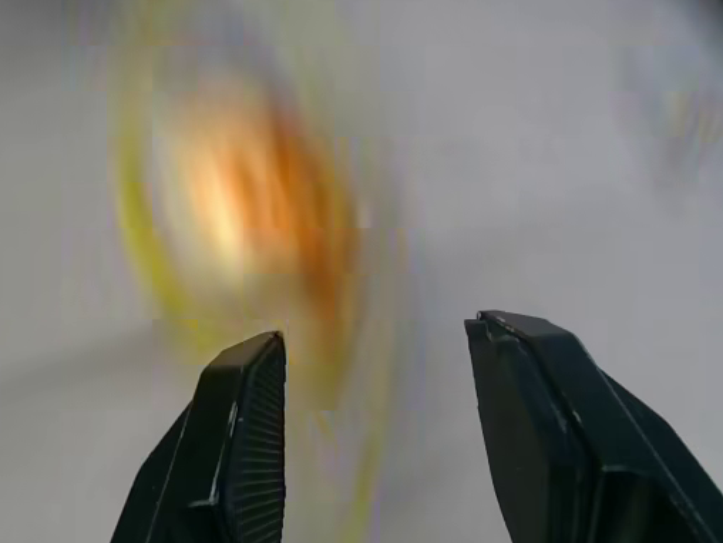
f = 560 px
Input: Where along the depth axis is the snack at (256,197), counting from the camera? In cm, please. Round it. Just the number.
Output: 23
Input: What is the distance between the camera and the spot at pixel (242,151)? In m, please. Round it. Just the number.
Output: 0.23
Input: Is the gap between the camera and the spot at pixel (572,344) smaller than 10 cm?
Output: yes
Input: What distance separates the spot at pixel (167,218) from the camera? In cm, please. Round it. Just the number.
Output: 20
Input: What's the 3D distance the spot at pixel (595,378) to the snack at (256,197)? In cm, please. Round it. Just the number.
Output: 18
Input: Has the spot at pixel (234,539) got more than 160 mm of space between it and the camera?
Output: no
